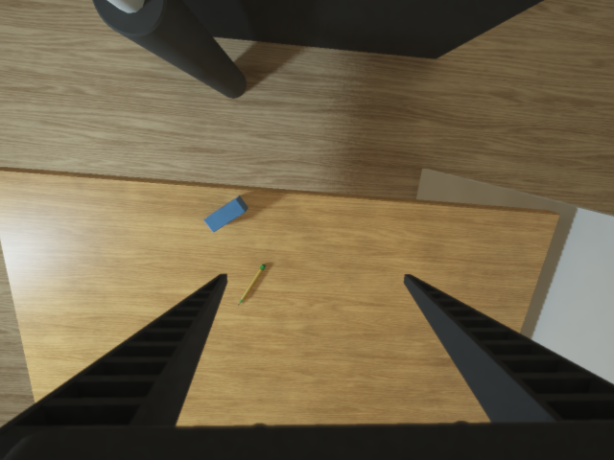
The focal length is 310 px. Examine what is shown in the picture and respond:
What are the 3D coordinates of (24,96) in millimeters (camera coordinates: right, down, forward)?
(-910, -431, 970)

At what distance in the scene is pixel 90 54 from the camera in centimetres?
94.4

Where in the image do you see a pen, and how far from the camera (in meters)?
[252,283], 0.491 meters

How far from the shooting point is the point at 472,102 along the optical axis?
103.3 centimetres

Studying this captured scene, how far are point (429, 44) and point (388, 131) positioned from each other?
0.889ft

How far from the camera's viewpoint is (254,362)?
545 millimetres

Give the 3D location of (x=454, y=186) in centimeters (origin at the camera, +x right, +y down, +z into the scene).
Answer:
(41.3, -12.2, 87.1)

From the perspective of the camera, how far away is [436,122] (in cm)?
104.7

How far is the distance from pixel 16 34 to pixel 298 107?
0.887 meters

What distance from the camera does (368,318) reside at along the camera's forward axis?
528mm

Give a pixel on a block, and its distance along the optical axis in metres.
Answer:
(225, 214), 0.435 metres

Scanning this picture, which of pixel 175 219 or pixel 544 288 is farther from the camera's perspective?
pixel 544 288

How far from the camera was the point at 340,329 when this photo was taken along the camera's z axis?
53.2 cm

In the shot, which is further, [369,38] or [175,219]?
[369,38]

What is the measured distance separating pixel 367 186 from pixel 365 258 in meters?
0.651

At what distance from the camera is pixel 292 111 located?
40.06 inches

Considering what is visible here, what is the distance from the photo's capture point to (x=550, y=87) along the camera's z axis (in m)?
1.030

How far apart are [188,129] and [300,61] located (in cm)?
42.9

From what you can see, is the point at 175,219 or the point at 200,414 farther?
the point at 200,414
